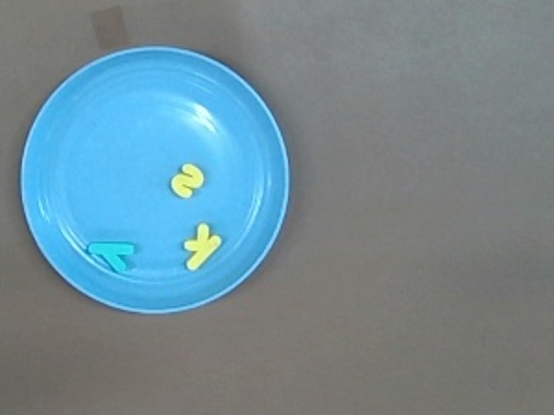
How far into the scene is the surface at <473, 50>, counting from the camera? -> approximately 0.570 m
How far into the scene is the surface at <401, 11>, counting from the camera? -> approximately 0.557 m
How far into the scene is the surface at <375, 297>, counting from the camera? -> approximately 0.582 m
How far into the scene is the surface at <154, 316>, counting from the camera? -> approximately 0.557 m
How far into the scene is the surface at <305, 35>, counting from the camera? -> approximately 0.548 m
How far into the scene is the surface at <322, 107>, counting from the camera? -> approximately 0.557 m
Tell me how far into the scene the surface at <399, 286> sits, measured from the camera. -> approximately 0.584 m
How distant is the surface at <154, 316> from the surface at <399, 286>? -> approximately 0.194 m
